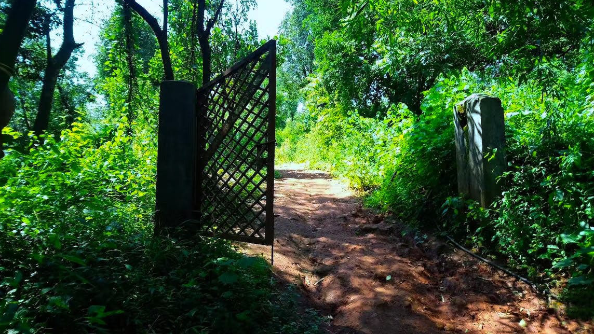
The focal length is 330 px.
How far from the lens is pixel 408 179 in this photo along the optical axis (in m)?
5.00

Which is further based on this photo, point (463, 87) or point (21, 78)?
point (21, 78)

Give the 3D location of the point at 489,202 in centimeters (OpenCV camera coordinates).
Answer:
(208, 38, 358)

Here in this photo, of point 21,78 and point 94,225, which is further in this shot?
point 21,78

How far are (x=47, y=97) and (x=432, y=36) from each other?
947 centimetres

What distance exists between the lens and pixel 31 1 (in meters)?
1.77

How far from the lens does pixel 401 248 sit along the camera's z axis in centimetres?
420

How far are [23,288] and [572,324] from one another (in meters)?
3.94

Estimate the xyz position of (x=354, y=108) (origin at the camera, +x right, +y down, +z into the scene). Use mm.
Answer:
(2271, -2333, 13118)

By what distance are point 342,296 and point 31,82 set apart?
11.4 m

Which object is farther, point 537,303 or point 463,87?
point 463,87

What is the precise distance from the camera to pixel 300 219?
6.08 metres

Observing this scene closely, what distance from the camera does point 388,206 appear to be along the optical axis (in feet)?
17.6

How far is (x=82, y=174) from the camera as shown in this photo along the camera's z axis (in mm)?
4178

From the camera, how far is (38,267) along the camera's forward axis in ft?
8.02

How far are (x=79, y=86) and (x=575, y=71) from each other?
18.3 metres

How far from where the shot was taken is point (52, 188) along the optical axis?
3.66m

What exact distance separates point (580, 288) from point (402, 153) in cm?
302

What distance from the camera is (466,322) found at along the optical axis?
2789 mm

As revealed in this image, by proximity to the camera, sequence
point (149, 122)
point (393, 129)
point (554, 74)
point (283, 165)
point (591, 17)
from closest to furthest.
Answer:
point (591, 17), point (554, 74), point (393, 129), point (149, 122), point (283, 165)

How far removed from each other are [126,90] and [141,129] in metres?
1.52

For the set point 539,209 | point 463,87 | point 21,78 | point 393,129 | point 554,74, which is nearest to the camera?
point 539,209

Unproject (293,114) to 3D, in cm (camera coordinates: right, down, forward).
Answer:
(-37, -556, 3525)
